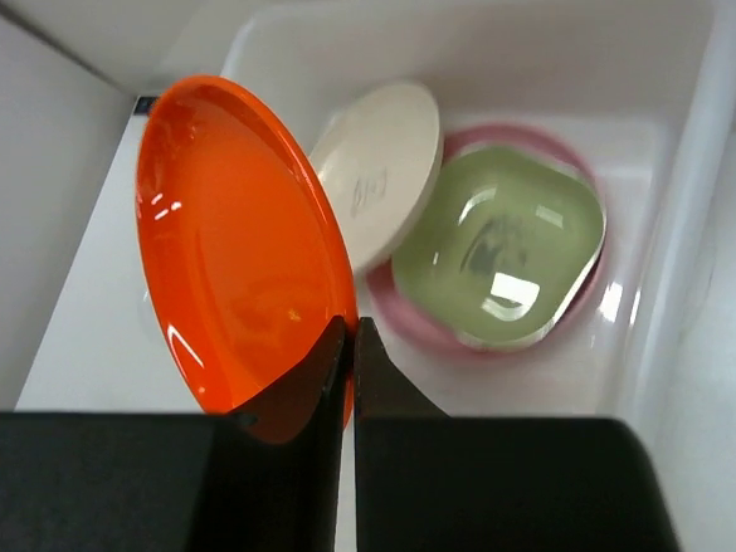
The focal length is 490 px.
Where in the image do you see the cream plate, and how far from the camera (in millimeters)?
(380, 172), 446 millimeters

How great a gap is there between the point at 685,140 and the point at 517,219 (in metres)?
0.142

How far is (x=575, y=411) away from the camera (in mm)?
341

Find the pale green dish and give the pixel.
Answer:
(500, 242)

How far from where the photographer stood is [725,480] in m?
0.292

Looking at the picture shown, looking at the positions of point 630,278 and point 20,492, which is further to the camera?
point 630,278

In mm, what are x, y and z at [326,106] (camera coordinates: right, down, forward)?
(-43, -175, 507)

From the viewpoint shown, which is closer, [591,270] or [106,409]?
[591,270]

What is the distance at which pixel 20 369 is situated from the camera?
0.756 metres

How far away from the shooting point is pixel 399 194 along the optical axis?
1.321ft

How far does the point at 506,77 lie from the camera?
0.391 metres

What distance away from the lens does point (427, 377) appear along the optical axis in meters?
0.404

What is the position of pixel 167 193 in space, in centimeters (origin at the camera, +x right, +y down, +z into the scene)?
(-9.2, -3.8, 22.6)

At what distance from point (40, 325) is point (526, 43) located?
2.575 ft

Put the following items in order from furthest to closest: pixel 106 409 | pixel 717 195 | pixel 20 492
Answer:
pixel 106 409
pixel 717 195
pixel 20 492

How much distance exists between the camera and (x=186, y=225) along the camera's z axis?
0.750 feet

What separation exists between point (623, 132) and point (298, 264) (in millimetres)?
305

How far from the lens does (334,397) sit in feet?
0.282

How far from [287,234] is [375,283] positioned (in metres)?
0.228
